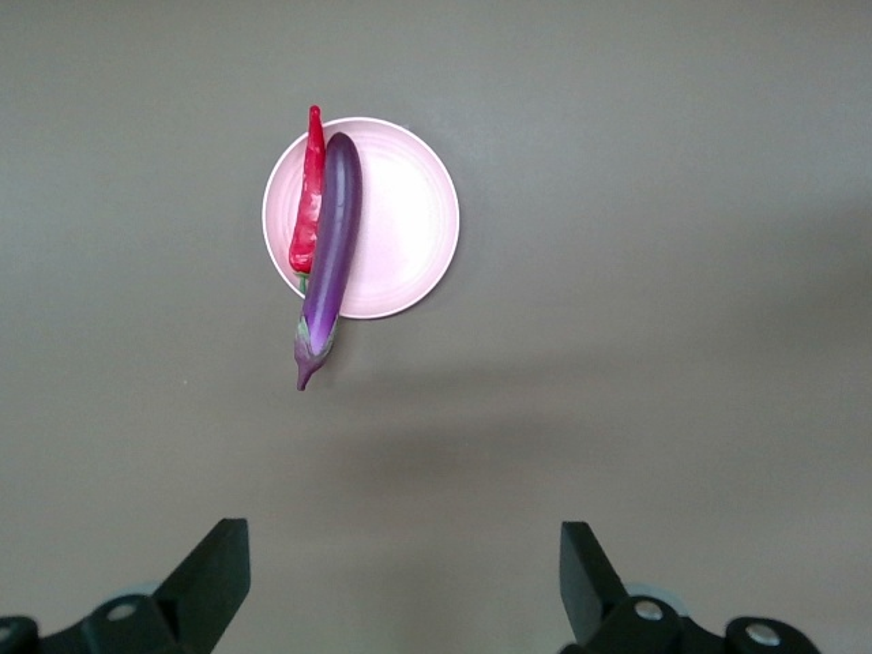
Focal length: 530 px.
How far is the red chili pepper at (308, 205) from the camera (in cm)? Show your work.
Actual size ≈ 14.8 cm
Edge pixels: (298, 273), (321, 121)
Size in the image = √((321 - 298)² + (273 - 121)²) = 154 px
Distance from the camera = focal length × actual size / size in the image = 530 × 14.8 / 154 = 50.9 cm
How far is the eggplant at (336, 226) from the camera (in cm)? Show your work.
Actual size ≈ 23.3 cm
Edge pixels: (312, 374), (351, 137)
Size in the image = √((351 - 312)² + (374 - 137)²) = 240 px
Distance from the camera = focal length × actual size / size in the image = 530 × 23.3 / 240 = 51.5 cm
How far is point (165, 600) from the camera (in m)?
0.113
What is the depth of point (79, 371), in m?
0.575
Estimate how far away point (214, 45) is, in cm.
52.5
